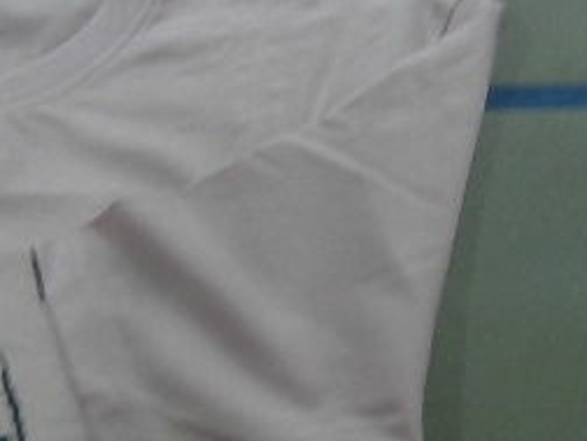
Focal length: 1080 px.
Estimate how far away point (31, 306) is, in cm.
39.9
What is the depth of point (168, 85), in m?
0.419
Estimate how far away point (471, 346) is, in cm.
36.1
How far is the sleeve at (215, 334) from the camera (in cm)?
39.2
